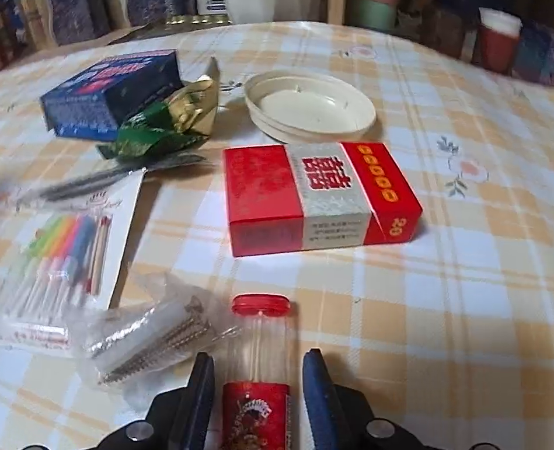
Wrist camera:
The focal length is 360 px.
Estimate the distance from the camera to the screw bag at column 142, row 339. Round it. Measured from the camera, the screw bag at column 142, row 339 is 11 centimetres away.
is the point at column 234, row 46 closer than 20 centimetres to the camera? No
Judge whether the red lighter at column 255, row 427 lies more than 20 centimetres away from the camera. No
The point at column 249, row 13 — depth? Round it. In camera coordinates, the point at column 249, row 13 has a depth of 44 centimetres.
